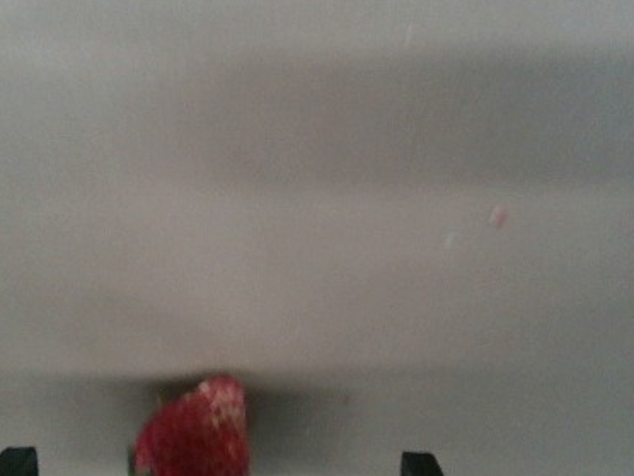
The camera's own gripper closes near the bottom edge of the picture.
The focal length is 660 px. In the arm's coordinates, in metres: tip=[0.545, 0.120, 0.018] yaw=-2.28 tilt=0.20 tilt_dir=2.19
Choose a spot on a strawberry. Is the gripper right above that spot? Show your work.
Strawberry: pixel (190, 456)
Where the gripper would land: (225, 468)
Error right in the picture ≈ -0.009 m
Error up in the picture ≈ 0.004 m
Picture right, in the arm's axes = (cos(yaw), sin(yaw)) = (cos(-2.28), sin(-2.28)) = (-0.651, -0.759)
Picture up, in the arm's axes = (-sin(yaw), cos(yaw)) = (0.759, -0.651)
Move = error right * picture right + error up * picture up = -0.009 * (-0.651, -0.759) + 0.004 * (0.759, -0.651) = (0.009, 0.004) m
New position = tip + move = (0.545, 0.120) + (0.009, 0.004) = (0.554, 0.124) m
Distance to move = sqrt(0.009^2 + 0.004^2) = 0.010 m
Lined up (within 0.02 m)? 0.010 < 0.02, so yes
